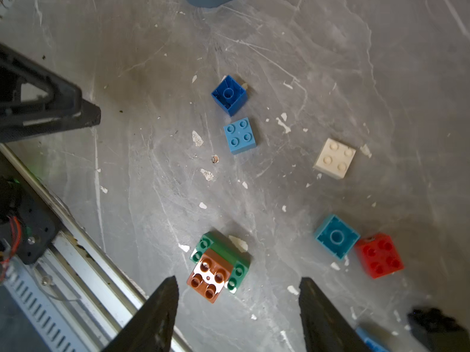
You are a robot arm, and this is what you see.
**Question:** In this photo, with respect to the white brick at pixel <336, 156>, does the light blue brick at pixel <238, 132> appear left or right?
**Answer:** left

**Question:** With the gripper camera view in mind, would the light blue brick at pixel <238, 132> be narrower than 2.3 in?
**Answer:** yes

